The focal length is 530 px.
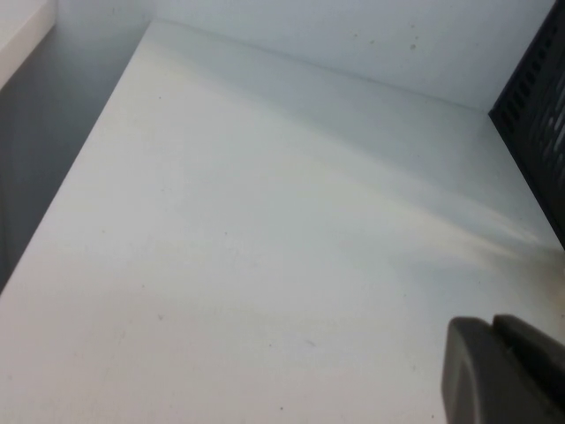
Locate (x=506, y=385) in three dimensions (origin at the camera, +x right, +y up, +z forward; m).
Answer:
(0.035, -0.026, 0.083)

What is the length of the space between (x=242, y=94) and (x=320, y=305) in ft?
0.80

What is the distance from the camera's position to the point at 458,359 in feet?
0.34

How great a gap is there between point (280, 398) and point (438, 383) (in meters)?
0.10

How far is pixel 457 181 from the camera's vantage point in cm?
48.9

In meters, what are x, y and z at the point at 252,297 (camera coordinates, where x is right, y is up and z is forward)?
(-0.015, -0.046, 0.312)

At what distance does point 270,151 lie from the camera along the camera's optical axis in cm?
43.4

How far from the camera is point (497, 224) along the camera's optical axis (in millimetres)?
453

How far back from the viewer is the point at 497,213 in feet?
1.53

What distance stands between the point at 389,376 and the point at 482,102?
0.43m

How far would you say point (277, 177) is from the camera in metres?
0.41

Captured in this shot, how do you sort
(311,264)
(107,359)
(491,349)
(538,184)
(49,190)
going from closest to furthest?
(491,349) < (107,359) < (311,264) < (538,184) < (49,190)

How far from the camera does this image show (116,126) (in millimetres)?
396

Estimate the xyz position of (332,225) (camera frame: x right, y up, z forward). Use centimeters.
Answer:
(3.9, -0.5, 38.6)

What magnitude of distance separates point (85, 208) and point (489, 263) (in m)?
0.29

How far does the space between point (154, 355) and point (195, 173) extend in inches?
6.11

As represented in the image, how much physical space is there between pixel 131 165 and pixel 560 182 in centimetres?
36.7

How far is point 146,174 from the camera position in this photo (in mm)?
366

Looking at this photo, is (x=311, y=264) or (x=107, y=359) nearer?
(x=107, y=359)

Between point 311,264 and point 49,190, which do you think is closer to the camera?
point 311,264

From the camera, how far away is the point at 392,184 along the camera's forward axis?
452mm

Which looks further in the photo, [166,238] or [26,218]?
[26,218]

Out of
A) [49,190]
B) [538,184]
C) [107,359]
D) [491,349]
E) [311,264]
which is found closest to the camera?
[491,349]
